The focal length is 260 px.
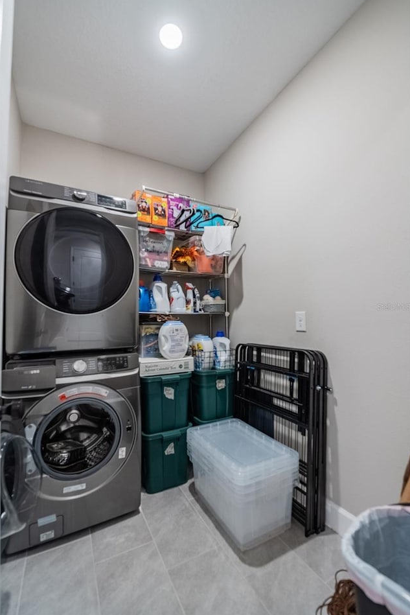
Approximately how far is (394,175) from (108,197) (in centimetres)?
150

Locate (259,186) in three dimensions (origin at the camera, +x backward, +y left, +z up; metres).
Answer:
(-2.04, -0.42, 0.93)

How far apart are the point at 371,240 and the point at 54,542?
7.33 feet

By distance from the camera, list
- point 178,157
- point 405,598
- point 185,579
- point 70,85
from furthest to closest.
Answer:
1. point 178,157
2. point 70,85
3. point 185,579
4. point 405,598

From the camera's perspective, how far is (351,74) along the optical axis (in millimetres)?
1384

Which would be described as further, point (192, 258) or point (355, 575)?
point (192, 258)

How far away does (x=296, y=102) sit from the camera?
5.61ft

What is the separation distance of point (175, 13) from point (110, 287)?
57.8 inches

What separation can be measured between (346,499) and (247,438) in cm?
58

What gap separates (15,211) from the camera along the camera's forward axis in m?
1.32

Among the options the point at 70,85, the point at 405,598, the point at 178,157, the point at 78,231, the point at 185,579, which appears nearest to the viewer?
the point at 405,598

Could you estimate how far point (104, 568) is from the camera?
1218 millimetres

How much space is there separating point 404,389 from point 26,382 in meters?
1.74

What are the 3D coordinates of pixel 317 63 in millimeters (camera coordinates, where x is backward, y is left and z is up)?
(-1573, -670, 1460)

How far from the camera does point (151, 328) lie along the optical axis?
203 cm

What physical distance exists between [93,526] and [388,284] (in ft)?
6.56

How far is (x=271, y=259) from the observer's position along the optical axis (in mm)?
1918

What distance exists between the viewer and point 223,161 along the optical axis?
250 cm

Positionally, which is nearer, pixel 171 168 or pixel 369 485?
pixel 369 485

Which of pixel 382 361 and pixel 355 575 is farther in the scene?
pixel 382 361

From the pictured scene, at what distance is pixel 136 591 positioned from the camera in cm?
112

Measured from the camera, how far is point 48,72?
1.66 m

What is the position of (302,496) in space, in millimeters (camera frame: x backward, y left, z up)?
(-1538, -565, -1094)
